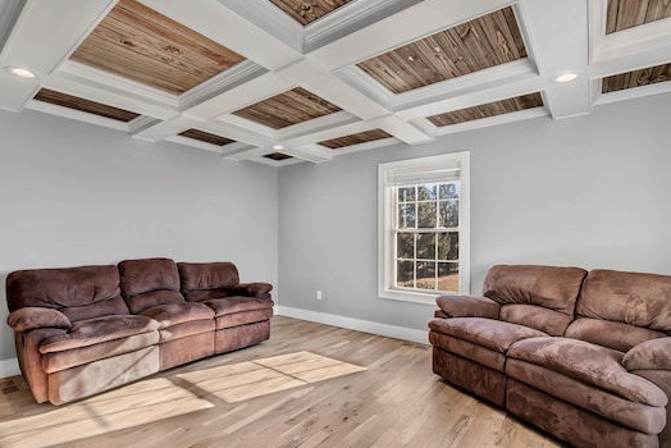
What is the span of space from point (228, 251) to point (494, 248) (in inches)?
137

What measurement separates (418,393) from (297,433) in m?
1.14

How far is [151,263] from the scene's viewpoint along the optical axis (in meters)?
3.92

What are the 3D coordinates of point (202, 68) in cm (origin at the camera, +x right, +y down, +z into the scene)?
(-103, -119, 271)

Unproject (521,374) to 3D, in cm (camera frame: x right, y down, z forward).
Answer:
(127, 104, 252)

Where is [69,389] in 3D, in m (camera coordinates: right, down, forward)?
(-2.04, 1.27, 2.54)

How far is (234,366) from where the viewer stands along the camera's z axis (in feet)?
11.3

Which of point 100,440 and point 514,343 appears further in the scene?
point 514,343

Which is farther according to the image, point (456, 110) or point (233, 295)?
point (233, 295)

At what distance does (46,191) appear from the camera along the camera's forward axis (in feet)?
11.0

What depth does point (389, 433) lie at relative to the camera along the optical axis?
2.34 metres

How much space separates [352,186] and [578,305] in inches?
116

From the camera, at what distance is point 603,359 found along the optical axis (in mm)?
2262

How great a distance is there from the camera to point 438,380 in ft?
10.7

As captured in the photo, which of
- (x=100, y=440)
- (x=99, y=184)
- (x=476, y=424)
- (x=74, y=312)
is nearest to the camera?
(x=100, y=440)

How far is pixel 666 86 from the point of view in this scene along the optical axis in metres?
3.17

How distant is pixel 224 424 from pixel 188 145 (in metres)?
3.52

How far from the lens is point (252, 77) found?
104 inches

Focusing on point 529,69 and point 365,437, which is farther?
point 529,69

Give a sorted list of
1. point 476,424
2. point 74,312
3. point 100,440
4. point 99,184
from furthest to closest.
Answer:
point 99,184 → point 74,312 → point 476,424 → point 100,440

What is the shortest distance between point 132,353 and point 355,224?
314 cm

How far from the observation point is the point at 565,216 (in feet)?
11.7

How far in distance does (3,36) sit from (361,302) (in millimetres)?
4341
